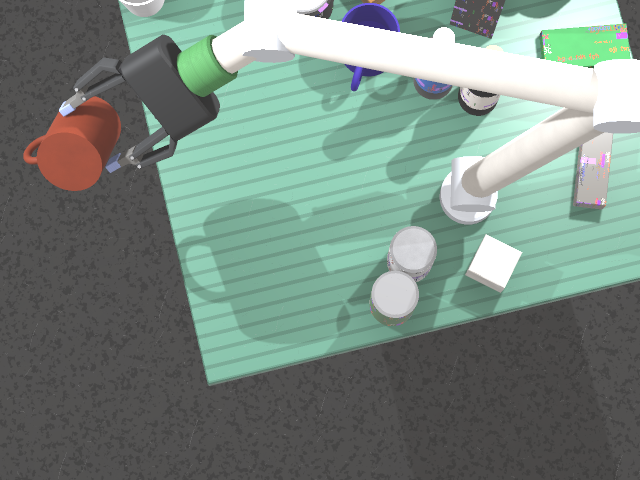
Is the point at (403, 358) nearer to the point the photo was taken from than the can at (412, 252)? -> no
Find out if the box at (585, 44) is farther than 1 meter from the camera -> yes
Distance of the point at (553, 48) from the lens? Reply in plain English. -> Along the camera's viewing axis, the point at (553, 48) is 2.47 meters out.
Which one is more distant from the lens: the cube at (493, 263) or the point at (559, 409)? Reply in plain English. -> In terms of distance to the camera, between the cube at (493, 263) and the point at (559, 409) the larger belongs to the point at (559, 409).
